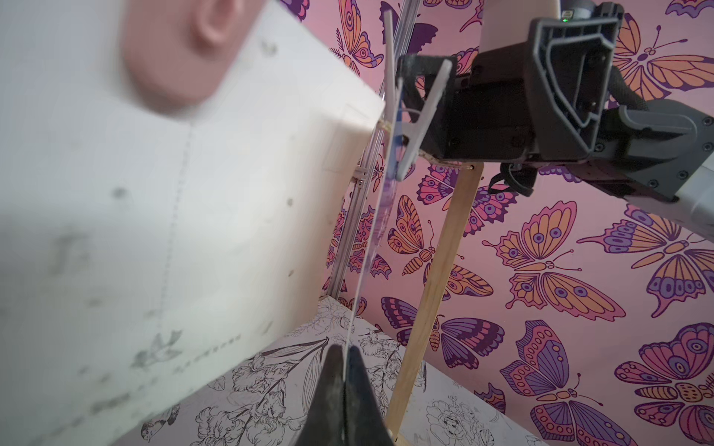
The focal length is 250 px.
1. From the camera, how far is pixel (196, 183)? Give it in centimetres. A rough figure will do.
roughly 7 centimetres
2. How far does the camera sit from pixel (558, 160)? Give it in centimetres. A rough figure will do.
roughly 14 centimetres
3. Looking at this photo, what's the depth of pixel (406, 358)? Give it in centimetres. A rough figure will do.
roughly 40 centimetres
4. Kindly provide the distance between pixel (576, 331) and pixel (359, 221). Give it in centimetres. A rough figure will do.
roughly 57 centimetres
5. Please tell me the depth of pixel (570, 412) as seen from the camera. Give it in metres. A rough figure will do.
roughly 0.55 metres
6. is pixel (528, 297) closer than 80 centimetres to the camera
yes
